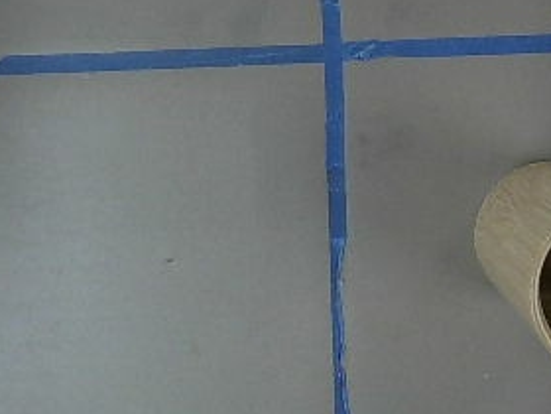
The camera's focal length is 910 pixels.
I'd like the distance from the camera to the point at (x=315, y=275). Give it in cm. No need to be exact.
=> Around 51 centimeters.
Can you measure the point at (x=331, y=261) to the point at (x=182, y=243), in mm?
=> About 83 millimeters apart.
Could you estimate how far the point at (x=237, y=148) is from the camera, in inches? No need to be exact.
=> About 20 inches.
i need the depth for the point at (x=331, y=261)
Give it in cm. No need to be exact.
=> Roughly 51 centimeters.
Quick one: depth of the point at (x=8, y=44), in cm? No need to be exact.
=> The point at (x=8, y=44) sits about 49 centimeters away.
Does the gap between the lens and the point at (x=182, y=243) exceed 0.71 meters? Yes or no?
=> no
